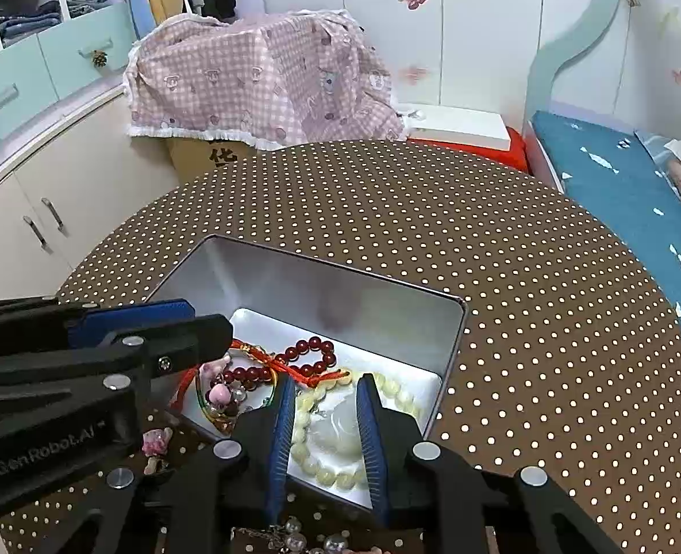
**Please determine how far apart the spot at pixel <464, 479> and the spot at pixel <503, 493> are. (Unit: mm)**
12 millimeters

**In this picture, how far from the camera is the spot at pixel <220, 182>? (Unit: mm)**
374 millimeters

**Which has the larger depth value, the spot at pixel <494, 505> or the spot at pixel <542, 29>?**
The spot at pixel <542, 29>

